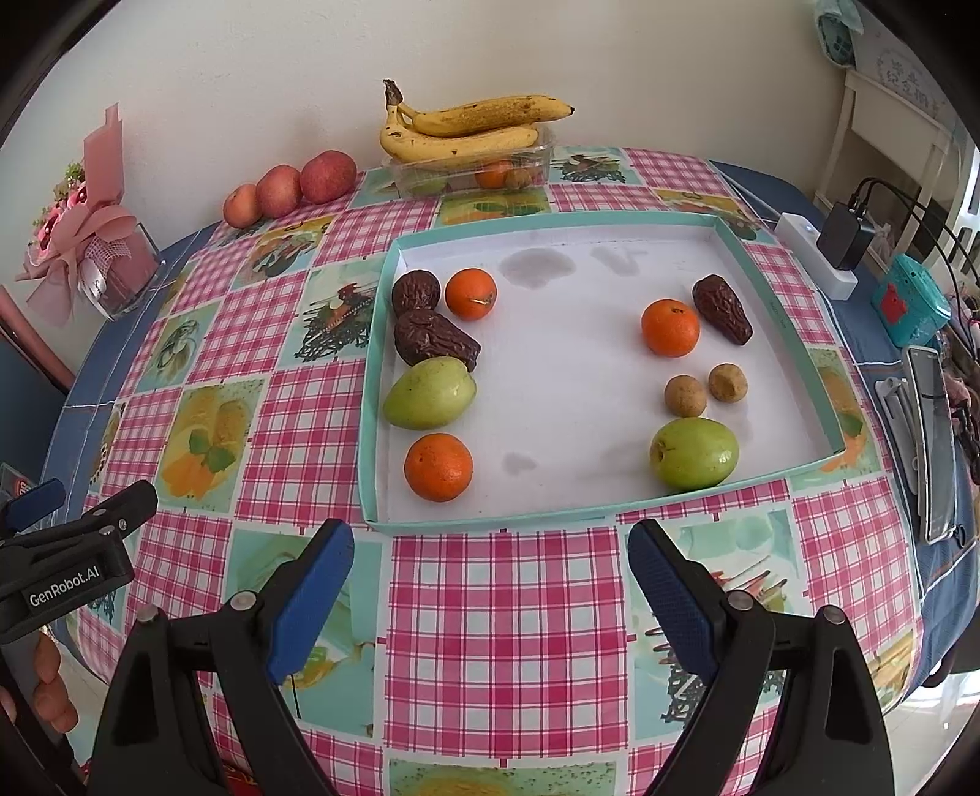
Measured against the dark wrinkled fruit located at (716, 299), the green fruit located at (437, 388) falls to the left in the image.
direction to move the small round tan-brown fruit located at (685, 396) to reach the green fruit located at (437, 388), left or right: left
